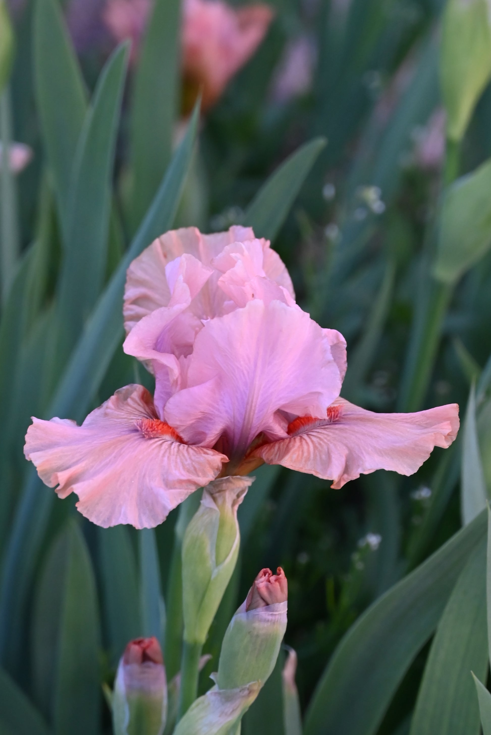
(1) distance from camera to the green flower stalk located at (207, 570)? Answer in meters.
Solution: about 0.321 metres
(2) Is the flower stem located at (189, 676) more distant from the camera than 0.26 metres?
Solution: yes
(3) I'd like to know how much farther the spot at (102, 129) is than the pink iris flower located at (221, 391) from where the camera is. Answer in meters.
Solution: about 0.120 metres
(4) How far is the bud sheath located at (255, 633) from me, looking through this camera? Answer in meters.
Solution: about 0.310 metres
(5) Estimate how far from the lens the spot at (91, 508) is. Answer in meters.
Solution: about 0.294 metres
